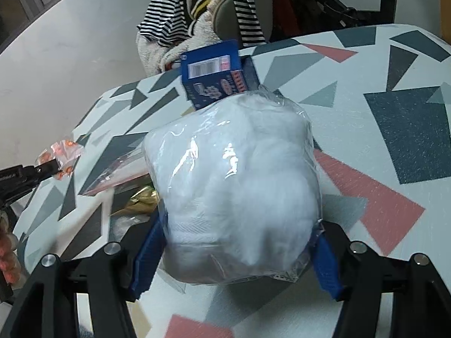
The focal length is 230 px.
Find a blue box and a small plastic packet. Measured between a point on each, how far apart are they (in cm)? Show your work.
Blue box: pixel (215, 72), depth ~ 24.4 cm
Small plastic packet: pixel (65, 152), depth ~ 24.1 cm
Difference in the image plane ~ 21.5 cm
Depth difference = 24.4 - 24.1 = 0.3 cm
Distance = sqrt(difference in the image plane**2 + depth difference**2) = sqrt(21.5**2 + 0.3**2) = 21.5 cm
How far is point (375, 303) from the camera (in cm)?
4.6
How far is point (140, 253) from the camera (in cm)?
7.3
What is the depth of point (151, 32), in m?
0.860
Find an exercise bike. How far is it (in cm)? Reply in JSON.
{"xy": [315, 10], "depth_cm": 90.7}
